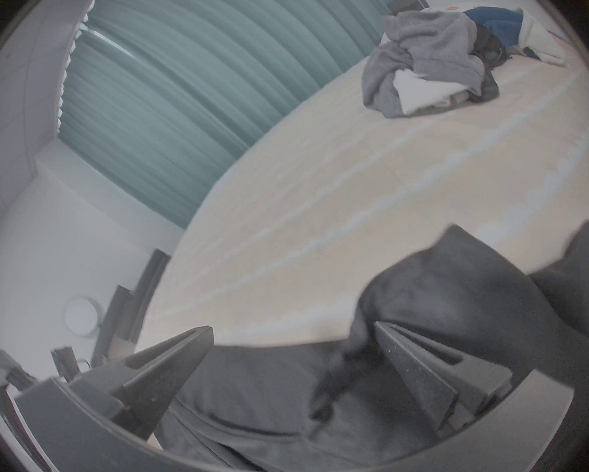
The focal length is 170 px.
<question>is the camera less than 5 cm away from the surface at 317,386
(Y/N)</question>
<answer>N</answer>
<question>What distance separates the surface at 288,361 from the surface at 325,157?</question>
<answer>Roughly 29.2 cm in a straight line.</answer>
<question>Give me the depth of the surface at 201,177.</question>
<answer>Approximately 159.6 cm.</answer>
